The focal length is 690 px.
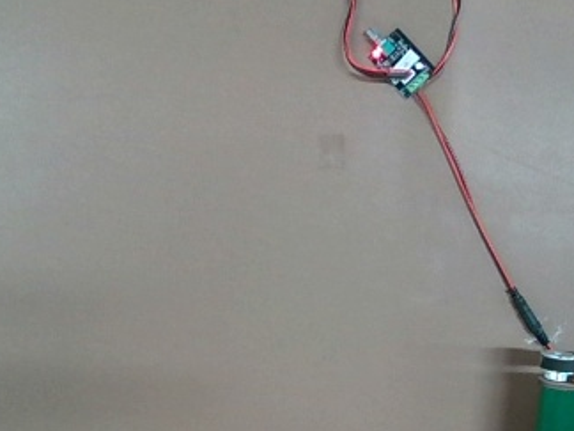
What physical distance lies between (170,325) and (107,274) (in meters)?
0.071

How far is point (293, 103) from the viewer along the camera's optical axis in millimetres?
599

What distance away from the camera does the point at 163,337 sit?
1.976ft

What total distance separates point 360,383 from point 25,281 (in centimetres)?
30.8

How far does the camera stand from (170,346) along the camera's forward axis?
0.602 meters

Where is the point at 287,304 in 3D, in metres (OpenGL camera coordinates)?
(0.001, -0.079, -0.603)

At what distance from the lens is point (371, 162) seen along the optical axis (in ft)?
1.971

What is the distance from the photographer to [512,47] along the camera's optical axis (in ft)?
1.965

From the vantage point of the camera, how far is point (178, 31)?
1.961 ft

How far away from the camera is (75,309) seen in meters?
0.602

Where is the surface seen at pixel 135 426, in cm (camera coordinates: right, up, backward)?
(-13.5, -18.9, -60.3)

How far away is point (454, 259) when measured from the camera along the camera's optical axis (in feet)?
1.977

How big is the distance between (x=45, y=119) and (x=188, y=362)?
0.242 m

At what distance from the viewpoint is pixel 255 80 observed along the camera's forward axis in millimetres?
599

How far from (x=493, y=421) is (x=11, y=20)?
546 millimetres

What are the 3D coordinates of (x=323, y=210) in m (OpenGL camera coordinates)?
(0.032, 0.004, -0.601)

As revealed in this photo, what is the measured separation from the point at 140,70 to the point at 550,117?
1.166ft

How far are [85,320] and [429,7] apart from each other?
40.1cm
